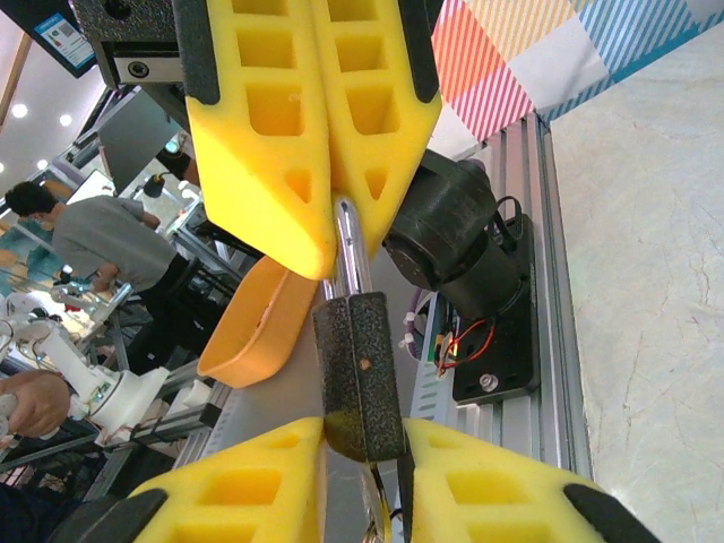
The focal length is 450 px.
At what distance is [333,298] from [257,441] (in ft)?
0.096

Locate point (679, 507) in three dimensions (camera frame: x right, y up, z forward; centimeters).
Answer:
(15.8, -11.5, 21.6)

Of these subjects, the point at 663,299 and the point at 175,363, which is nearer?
the point at 663,299

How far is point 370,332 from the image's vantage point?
75 millimetres

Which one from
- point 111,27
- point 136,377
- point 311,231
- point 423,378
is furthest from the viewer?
point 136,377

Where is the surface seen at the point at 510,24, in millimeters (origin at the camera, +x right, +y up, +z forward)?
(180, 290, 514)

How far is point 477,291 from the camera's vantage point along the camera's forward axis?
354 mm

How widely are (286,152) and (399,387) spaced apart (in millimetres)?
366

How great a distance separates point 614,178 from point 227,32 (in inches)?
15.97

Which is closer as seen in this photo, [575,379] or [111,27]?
[111,27]

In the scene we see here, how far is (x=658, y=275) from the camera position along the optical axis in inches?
11.92

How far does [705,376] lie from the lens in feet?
0.799

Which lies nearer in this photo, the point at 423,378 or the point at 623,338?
the point at 623,338

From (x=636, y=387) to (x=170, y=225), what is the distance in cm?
367.8

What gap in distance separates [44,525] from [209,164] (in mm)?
1055

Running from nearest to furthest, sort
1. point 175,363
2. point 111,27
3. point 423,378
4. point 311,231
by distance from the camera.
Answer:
point 311,231
point 111,27
point 423,378
point 175,363

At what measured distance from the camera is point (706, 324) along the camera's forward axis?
26.1cm

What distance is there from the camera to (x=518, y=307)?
0.362 metres

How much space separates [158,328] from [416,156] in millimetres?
3433

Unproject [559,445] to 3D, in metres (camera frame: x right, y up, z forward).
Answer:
(0.127, -0.108, 0.276)

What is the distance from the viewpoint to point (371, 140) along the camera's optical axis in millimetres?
86

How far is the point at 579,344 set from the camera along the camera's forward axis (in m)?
0.312

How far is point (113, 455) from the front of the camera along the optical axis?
114.18 inches
